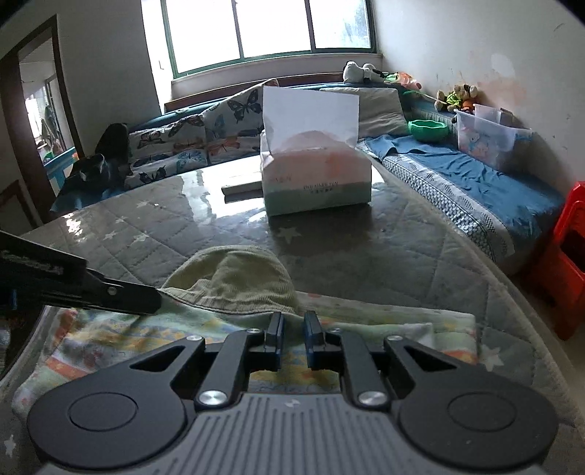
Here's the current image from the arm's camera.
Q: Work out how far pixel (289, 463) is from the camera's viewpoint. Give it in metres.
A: 0.037 m
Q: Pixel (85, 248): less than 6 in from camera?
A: no
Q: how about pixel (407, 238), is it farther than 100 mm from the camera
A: yes
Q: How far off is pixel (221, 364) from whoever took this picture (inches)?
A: 2.8 in
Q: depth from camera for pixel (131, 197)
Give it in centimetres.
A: 44.9 cm
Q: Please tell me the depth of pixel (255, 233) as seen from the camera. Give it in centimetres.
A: 28.3 cm
